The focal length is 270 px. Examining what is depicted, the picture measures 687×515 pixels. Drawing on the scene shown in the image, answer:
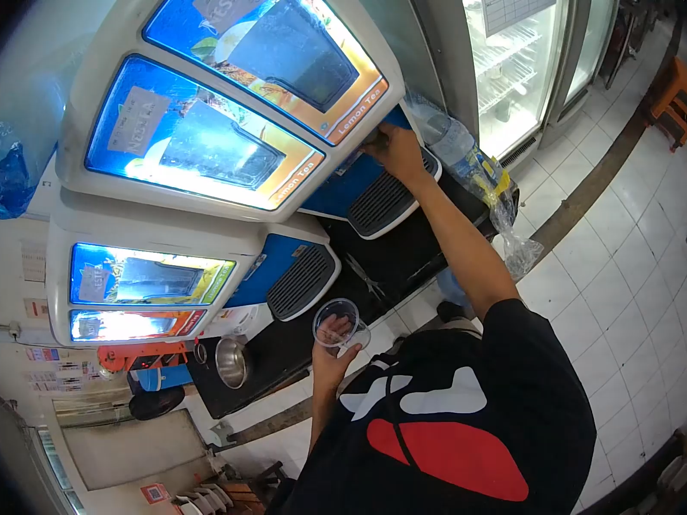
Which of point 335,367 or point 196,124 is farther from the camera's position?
point 335,367

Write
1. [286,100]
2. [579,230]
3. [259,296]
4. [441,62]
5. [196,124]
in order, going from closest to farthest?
[196,124]
[286,100]
[441,62]
[259,296]
[579,230]

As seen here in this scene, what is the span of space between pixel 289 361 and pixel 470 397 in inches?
27.57

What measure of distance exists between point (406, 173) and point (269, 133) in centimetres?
23.5

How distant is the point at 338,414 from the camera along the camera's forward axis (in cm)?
37.2

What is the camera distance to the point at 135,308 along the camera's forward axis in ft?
0.979

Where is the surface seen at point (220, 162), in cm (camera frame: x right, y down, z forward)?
(-12.6, -9.6, 23.6)

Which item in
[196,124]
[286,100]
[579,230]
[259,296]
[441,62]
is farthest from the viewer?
[579,230]

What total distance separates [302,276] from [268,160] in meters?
0.471

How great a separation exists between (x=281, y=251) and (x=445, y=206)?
441 mm

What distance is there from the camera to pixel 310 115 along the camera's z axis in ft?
0.825

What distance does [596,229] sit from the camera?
37.82 inches

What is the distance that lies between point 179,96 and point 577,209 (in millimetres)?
1694

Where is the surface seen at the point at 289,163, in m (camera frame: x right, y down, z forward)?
(-0.065, -0.112, 0.297)

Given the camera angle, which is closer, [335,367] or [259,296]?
[335,367]

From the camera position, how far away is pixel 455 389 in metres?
0.298

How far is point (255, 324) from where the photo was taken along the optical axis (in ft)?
2.896

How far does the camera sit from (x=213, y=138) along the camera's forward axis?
0.680 feet

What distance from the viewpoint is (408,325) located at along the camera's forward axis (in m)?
1.400

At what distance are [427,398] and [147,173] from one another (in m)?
0.427

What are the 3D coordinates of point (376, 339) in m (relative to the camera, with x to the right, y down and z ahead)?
(0.182, 0.458, 1.431)

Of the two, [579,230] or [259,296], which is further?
[579,230]

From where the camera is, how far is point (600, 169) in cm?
93.9
